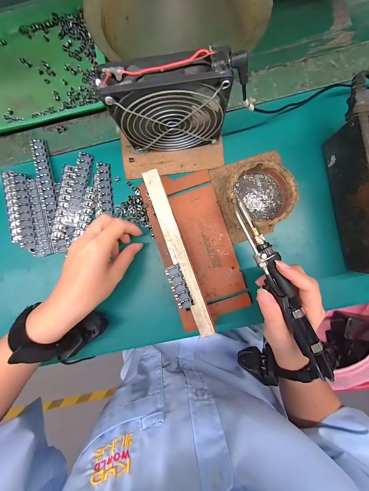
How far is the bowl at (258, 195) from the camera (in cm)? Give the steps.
Opposite edges: (219, 207), (296, 182)
Physical size parallel to the image plane ≈ 10.5 cm
Size in the image = √((296 - 219)² + (207 - 182)²) = 81 px
Focal length ≈ 200 px
Depth = focal length × physical size / size in the image = 200 × 10.5 / 81 = 25.9 cm
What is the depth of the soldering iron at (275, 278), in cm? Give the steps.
Opposite edges: (234, 192), (325, 380)
Physical size parallel to the image plane ≈ 21.4 cm
Size in the image = √((325 - 234)² + (380 - 192)²) = 209 px
Depth = focal length × physical size / size in the image = 200 × 21.4 / 209 = 20.5 cm
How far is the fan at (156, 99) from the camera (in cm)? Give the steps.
Opposite edges: (96, 83), (233, 83)
Physical size parallel to the image plane ≈ 15.6 cm
Size in the image = 233 - 96 = 137 px
Depth = focal length × physical size / size in the image = 200 × 15.6 / 137 = 22.8 cm
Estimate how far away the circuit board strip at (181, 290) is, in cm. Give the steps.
Opposite edges: (171, 265), (187, 310)
Physical size parallel to the image plane ≈ 5.9 cm
Size in the image = √((187 - 171)² + (310 - 265)²) = 48 px
Depth = focal length × physical size / size in the image = 200 × 5.9 / 48 = 24.6 cm
